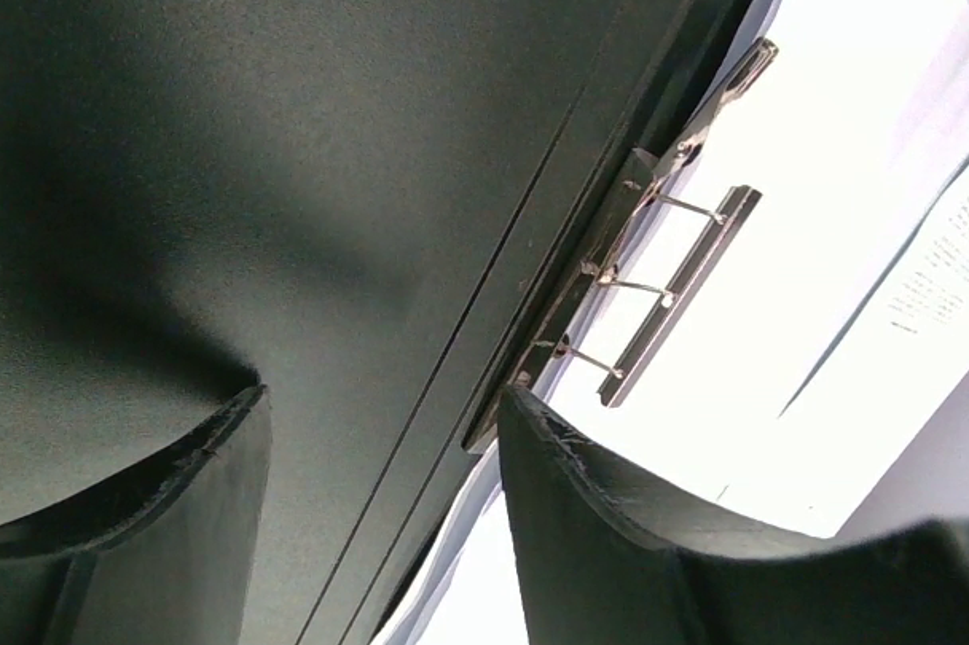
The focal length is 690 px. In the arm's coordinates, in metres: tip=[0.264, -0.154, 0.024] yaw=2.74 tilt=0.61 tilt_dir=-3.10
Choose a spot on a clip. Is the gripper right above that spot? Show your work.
Clip: pixel (690, 285)
Spot straight below the gripper: (344, 362)
Offset right in the picture ≈ 0.089 m
Offset up in the picture ≈ 0.004 m
Picture right, in the arm's axes = (cos(yaw), sin(yaw)) = (cos(2.74), sin(2.74)) = (-0.920, 0.391)
Picture up, in the arm's axes = (-sin(yaw), cos(yaw)) = (-0.391, -0.920)
Move = offset right × picture right + offset up × picture up = 0.089 × (-0.920, 0.391) + 0.004 × (-0.391, -0.920) = (-0.083, 0.031) m
Target = tip + move = (0.264, -0.154) + (-0.083, 0.031) = (0.181, -0.123) m
Length of the move = √((-0.083)² + 0.031²) = 0.089 m
Lined up (within 0.02 m)? 0.089 ≥ 0.02, so no
